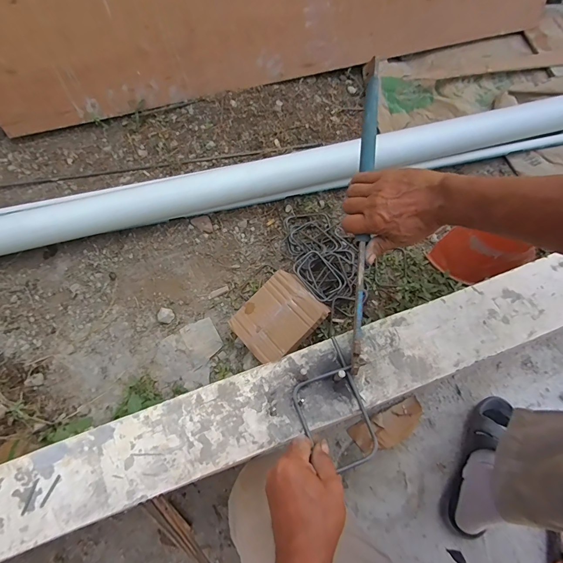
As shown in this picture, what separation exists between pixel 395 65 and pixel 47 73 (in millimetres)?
1008

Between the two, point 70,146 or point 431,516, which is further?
point 70,146

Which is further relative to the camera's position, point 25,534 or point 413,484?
point 413,484

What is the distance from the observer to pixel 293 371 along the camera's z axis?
447 mm

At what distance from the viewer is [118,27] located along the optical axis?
87.2cm

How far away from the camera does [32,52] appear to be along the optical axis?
86.8cm

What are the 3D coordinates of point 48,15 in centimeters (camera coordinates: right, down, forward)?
(-55.6, -63.6, 82.9)

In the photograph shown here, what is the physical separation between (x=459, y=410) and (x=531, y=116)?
86.1 centimetres

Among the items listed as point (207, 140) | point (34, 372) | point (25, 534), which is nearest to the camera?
point (25, 534)

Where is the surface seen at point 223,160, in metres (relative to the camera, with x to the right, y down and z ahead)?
(-0.162, -0.338, 0.971)

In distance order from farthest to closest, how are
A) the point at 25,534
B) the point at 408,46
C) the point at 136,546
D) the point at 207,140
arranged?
1. the point at 408,46
2. the point at 207,140
3. the point at 136,546
4. the point at 25,534

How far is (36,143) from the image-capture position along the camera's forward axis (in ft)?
3.321

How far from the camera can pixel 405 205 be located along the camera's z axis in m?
0.444

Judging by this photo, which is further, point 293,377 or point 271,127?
point 271,127

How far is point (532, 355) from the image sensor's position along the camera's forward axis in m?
0.857

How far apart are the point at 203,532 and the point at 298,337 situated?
16.88 inches

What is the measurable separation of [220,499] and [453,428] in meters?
0.532

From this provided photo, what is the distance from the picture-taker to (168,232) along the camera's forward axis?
0.891 meters

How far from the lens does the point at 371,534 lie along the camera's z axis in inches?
27.40

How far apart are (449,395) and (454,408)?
0.030 meters

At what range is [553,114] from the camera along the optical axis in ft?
3.410

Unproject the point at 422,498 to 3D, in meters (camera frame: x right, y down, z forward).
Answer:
(0.292, 0.450, 0.718)

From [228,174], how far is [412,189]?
557mm
